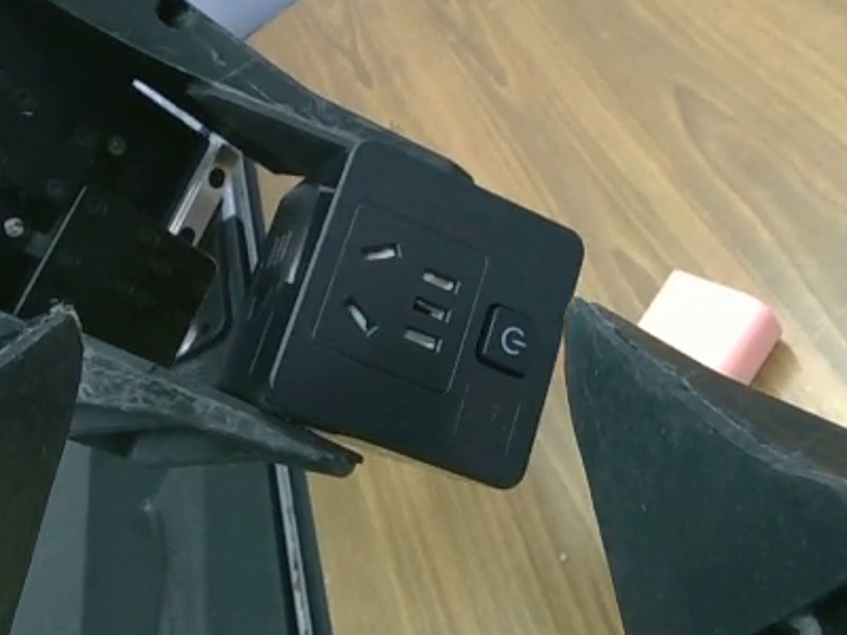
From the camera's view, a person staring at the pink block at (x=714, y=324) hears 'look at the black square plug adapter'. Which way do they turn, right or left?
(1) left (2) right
1
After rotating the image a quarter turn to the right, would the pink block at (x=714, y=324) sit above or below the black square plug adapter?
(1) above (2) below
2
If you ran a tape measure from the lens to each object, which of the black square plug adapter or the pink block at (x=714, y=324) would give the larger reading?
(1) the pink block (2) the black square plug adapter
1
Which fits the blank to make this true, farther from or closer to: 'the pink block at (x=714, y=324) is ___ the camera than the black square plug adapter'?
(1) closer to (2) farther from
2
